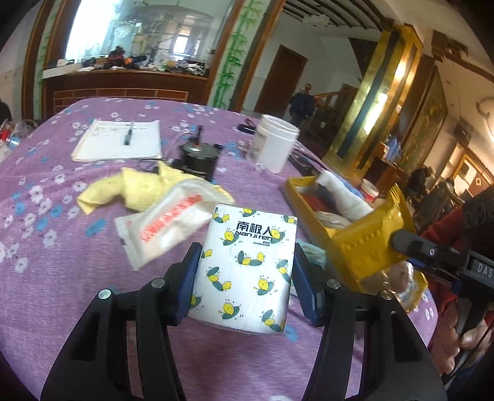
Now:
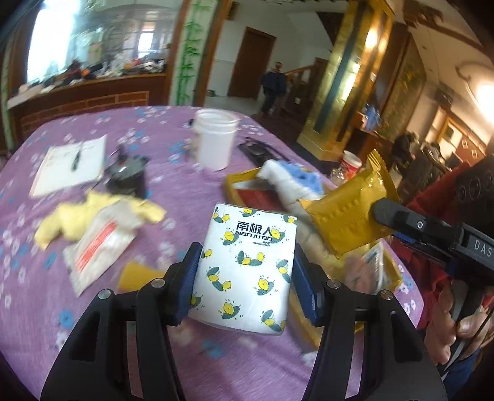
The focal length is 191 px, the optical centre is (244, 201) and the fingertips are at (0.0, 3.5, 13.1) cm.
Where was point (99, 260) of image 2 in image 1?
[170, 235]
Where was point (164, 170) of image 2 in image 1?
[227, 163]
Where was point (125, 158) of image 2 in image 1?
[197, 141]
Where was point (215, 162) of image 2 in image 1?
[273, 165]
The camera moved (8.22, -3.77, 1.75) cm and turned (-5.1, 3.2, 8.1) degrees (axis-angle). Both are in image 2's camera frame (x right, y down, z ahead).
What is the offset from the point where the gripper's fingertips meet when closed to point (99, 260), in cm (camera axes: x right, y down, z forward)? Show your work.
Match in image 1: (170, 235)
Lens distortion: too large to triangulate
Estimated depth: about 16.2 cm
Right of the camera: about -16.4 cm
Down from the camera: about 6.7 cm
From the fingertips = (right, down, depth) - fingertips = (-16.4, 6.7, 16.2) - (0.0, 3.5, 13.1) = (-16.4, 3.2, 3.1) cm
Is that point where the fingertips would close? no
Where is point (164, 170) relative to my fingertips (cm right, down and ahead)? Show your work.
Match in image 1: (227, 163)
Lens distortion: too large to triangulate
Estimated depth: about 32.2 cm
Right of the camera: about -14.6 cm
Down from the camera: about -5.6 cm
From the fingertips = (right, down, depth) - fingertips = (-14.6, -5.6, 32.2) - (0.0, 3.5, 13.1) = (-14.6, -9.1, 19.1) cm
Is that point where the fingertips would close? no
